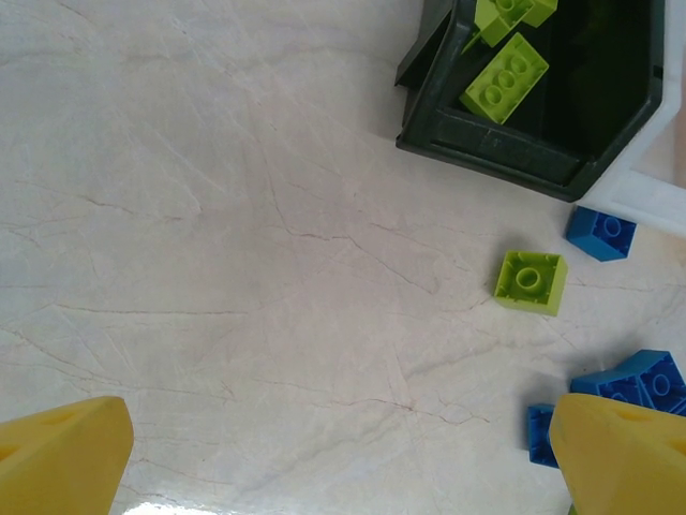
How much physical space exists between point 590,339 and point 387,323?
144 millimetres

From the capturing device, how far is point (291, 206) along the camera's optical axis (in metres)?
0.236

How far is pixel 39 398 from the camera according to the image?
0.629 feet

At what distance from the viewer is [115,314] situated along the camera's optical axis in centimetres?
20.5

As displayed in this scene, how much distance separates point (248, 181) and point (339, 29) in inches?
4.53

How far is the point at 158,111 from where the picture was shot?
224mm

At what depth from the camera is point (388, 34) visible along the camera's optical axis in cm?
26.8

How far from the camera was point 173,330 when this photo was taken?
211mm

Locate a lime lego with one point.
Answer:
(531, 281)

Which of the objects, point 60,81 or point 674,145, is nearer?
point 60,81

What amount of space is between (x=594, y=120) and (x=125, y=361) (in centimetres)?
29.0

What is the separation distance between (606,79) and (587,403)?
237 mm

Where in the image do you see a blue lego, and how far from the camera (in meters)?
[600,233], 0.267 meters

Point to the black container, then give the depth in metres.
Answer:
(516,150), 0.232 metres

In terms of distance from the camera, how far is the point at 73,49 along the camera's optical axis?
0.217 m

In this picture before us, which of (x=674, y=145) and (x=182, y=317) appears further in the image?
(x=674, y=145)

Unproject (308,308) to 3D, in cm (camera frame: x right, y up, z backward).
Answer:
(-1.6, -2.7, -23.0)

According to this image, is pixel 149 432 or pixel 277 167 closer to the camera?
pixel 149 432

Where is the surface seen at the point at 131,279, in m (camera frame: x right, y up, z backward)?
(-0.103, -0.010, -0.209)

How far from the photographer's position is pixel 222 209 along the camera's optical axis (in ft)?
0.740
